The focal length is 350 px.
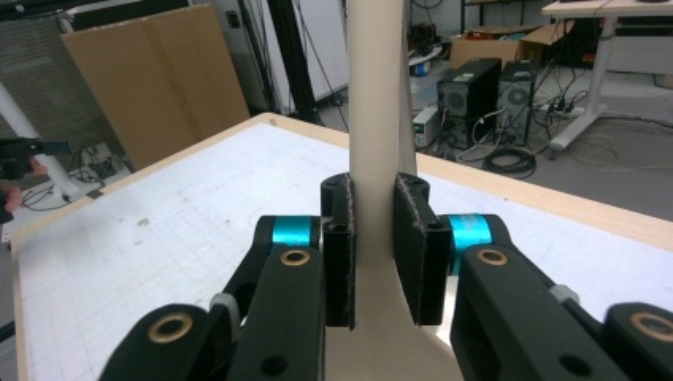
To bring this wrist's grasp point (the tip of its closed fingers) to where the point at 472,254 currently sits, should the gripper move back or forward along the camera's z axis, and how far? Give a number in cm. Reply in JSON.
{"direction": "back", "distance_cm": 4.3}

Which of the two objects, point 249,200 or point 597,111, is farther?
point 597,111

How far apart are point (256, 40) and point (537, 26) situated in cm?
213.8

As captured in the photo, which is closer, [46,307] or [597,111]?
[46,307]

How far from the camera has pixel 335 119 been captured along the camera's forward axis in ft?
7.937

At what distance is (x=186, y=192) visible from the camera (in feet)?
1.990

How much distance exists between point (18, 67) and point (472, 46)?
2735 mm

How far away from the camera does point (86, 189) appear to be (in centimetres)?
196.6

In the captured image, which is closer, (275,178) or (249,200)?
(249,200)

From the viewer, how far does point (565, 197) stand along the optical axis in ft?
1.325

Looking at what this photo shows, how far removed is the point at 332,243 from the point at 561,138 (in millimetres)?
1845

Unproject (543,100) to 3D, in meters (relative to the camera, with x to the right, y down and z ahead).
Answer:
(1.230, -0.529, 2.033)

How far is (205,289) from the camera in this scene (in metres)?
0.398

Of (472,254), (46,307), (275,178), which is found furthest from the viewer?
(275,178)

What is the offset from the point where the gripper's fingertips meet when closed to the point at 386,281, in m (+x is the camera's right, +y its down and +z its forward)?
(0.008, 0.023, 0.000)

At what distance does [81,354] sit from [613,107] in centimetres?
234.2

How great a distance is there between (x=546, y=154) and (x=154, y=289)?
1715mm

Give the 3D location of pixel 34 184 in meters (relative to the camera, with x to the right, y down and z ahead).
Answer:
(-1.943, -0.032, 2.202)

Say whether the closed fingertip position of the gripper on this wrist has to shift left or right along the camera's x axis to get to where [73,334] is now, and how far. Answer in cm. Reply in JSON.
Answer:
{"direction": "left", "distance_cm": 30.2}

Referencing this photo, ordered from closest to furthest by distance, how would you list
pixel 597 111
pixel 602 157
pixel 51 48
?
pixel 602 157 < pixel 597 111 < pixel 51 48

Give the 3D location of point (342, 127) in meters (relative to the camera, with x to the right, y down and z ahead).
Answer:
(0.039, -0.415, 2.308)

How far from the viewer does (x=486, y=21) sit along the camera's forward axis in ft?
9.383

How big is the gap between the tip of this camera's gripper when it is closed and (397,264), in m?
0.021

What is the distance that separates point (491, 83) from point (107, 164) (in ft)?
7.332

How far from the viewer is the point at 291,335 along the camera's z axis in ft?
0.161

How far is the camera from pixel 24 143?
1.577 ft

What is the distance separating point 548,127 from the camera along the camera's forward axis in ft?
5.808
